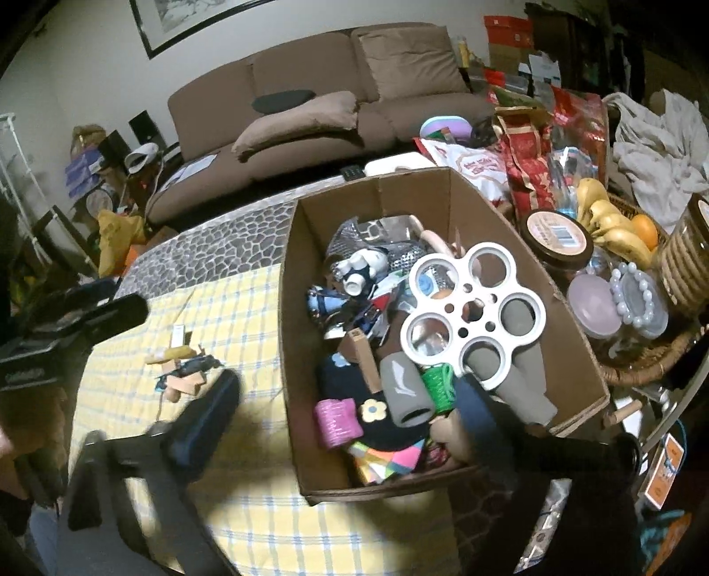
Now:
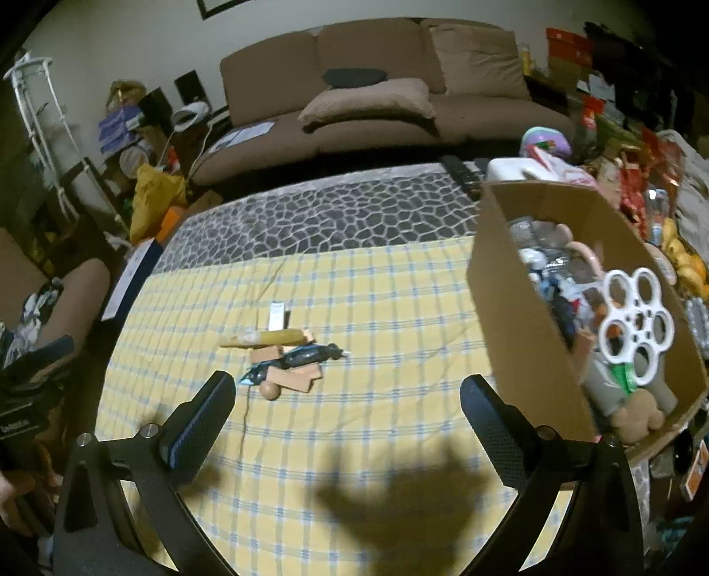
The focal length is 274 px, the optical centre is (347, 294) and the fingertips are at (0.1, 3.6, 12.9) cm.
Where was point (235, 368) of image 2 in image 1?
[154, 380]
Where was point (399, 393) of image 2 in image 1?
[256, 394]
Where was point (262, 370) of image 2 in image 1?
[166, 379]
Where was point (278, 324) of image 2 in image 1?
[179, 342]
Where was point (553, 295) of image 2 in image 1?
[372, 294]
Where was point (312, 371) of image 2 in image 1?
[197, 378]
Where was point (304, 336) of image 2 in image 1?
[192, 350]
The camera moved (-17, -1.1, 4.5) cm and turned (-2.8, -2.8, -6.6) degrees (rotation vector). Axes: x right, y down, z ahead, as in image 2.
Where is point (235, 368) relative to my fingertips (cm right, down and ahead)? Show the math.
Same point in image 1: (154, 380)
Lens distortion: too large to triangulate
Depth by eye ≈ 33.7 cm
Right of the camera ≈ -15.2 cm
Down from the camera ≈ 9.9 cm
Offset = (right, down, depth) - fingertips = (-15.2, 9.9, 33.7) - (0.1, 3.6, 12.9) = (-15.3, 6.3, 20.8) cm
Between the fingers? no
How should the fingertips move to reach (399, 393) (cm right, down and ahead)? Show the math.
Same point in image 1: (256, 394)
Lens distortion: too large to triangulate
Depth by eye ≈ 28.3 cm
Right of the camera ≈ 5.7 cm
Down from the camera ≈ 10.9 cm
Offset = (right, down, depth) - fingertips = (5.7, 10.9, 28.3) - (0.1, 3.6, 12.9) = (5.6, 7.3, 15.4) cm
Between the fingers? no
